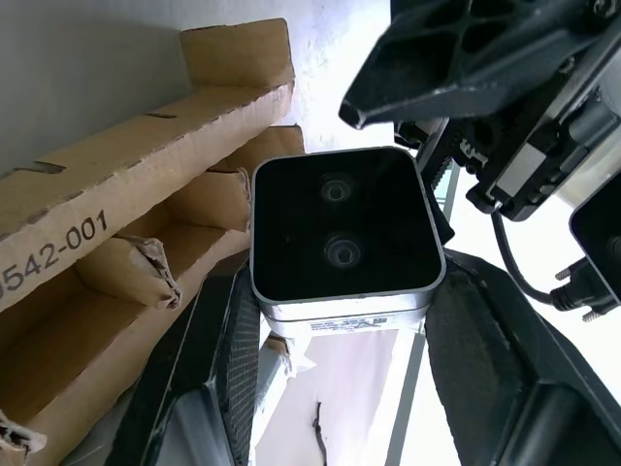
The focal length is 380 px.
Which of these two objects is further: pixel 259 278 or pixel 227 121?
pixel 227 121

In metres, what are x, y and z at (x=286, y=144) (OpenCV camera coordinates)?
(-0.008, -0.037, 0.158)

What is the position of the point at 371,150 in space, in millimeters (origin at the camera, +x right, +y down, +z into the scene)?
(17, -21, 99)

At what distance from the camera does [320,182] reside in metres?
0.096

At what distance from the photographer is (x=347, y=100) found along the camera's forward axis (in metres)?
0.067

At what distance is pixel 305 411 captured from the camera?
310mm

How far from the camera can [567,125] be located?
96 mm

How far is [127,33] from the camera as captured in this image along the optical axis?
14.0 centimetres

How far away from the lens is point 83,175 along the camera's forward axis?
92mm

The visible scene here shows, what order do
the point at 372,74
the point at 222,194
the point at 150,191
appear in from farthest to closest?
the point at 222,194
the point at 150,191
the point at 372,74

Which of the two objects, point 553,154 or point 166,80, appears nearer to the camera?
point 553,154

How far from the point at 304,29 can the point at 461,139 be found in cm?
17.5

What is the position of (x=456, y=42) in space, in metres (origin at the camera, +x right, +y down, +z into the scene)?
(0.026, -0.032, 0.064)

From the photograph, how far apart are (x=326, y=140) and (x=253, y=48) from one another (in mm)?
166

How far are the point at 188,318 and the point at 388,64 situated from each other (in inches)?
2.23

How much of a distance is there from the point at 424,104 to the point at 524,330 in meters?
0.040

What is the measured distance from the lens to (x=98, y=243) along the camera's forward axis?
0.295 feet

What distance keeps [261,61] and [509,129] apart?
0.300 feet

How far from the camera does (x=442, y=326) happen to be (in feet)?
0.264

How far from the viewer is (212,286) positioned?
77 mm

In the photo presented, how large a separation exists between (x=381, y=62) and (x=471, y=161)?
0.232ft

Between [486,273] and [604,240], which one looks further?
[604,240]

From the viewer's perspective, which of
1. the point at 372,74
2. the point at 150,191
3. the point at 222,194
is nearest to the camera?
the point at 372,74
